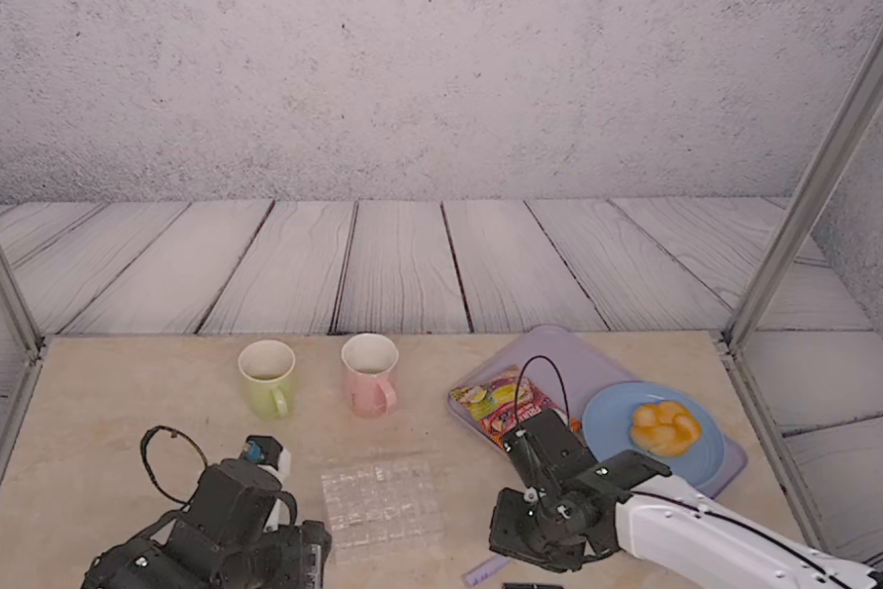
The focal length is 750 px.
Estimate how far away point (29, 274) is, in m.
1.18
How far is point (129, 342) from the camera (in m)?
1.25
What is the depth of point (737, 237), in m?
1.13
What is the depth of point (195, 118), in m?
0.99
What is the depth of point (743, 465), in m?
1.05
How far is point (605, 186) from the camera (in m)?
1.06
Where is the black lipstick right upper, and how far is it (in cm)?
(515, 587), 94.7 cm
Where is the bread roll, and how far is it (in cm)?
(663, 428), 106.5 cm
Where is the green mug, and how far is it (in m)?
(266, 365), 1.090 m
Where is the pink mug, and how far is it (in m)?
(369, 358), 1.088 m
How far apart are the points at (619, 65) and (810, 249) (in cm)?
42.0
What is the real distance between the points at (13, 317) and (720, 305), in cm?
115.4
